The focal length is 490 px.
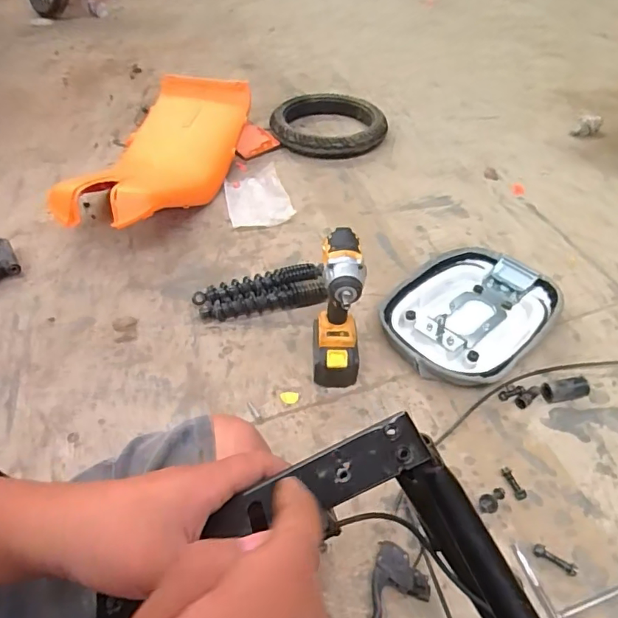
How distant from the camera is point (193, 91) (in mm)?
1412

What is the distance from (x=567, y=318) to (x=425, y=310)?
290 millimetres

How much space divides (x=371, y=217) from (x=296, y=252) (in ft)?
0.802

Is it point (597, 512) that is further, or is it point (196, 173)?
point (196, 173)

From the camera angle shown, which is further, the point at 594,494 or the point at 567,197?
the point at 567,197

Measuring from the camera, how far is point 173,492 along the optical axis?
0.279 meters

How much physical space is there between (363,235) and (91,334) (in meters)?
0.665

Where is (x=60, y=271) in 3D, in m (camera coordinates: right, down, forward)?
(-0.552, -0.084, 1.091)

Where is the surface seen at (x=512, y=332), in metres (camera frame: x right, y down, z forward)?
(0.392, 0.046, 0.946)

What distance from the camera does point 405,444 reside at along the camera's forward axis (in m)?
0.282

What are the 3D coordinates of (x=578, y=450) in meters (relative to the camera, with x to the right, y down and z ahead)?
(0.438, 0.229, 0.798)

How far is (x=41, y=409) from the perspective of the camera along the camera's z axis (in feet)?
2.725

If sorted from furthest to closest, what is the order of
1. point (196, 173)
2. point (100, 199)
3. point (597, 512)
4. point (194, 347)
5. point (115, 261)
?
point (196, 173), point (100, 199), point (115, 261), point (194, 347), point (597, 512)

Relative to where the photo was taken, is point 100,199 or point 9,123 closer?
point 100,199

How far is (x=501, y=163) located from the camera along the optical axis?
1491 millimetres

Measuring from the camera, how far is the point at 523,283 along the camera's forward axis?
1041mm

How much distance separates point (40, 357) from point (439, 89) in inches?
68.34

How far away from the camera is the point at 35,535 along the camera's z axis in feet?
0.904

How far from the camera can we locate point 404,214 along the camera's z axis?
4.245 feet

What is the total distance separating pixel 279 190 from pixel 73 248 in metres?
0.527

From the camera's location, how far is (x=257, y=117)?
1.656m

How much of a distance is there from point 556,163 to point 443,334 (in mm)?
898

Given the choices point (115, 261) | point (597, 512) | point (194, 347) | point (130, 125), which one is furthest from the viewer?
point (130, 125)
